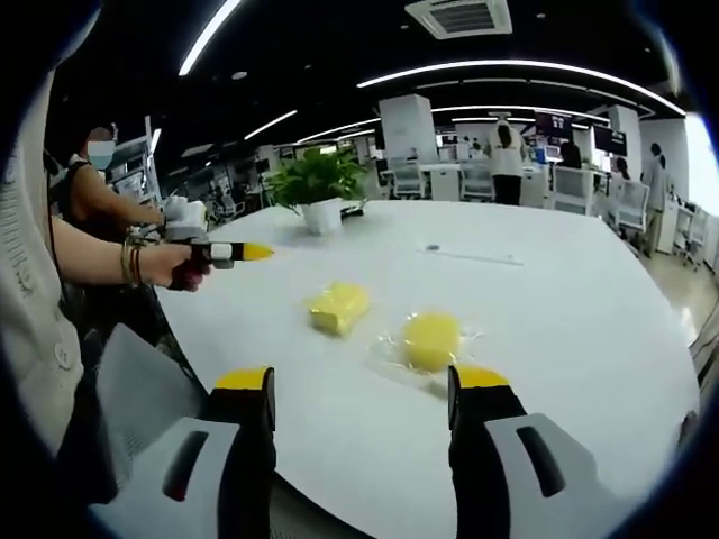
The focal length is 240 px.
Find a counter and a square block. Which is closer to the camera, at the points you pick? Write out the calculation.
Counter: at (561, 327), depth ≈ 27.4 cm
Square block: at (338, 305), depth ≈ 38.5 cm
Depths: 27.4 < 38.5
Answer: counter
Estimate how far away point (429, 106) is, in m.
5.02
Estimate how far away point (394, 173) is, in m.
3.43
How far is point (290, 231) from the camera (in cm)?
103.1
